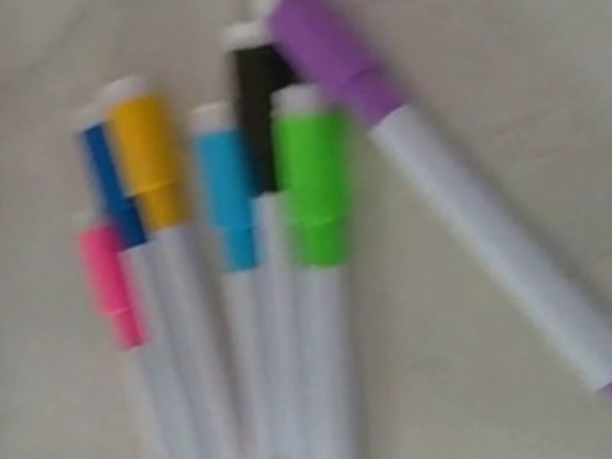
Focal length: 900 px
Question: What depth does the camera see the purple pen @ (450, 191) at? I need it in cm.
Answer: about 19.0 cm

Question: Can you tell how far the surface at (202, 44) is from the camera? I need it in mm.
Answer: about 228 mm

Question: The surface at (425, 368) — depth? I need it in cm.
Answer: about 20.9 cm

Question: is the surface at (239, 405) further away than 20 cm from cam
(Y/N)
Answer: Y

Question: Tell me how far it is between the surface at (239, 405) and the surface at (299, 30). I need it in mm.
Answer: about 100 mm

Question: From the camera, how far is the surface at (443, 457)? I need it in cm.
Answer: about 21.1 cm

